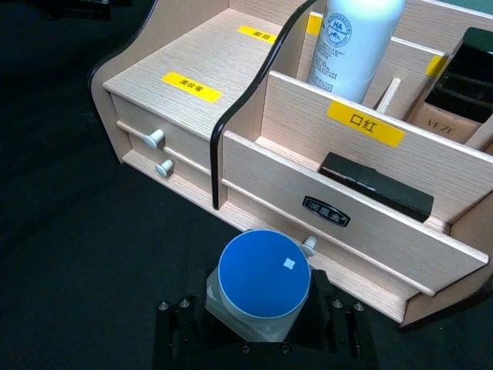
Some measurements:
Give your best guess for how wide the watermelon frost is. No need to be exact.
53 mm
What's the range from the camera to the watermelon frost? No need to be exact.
173 mm
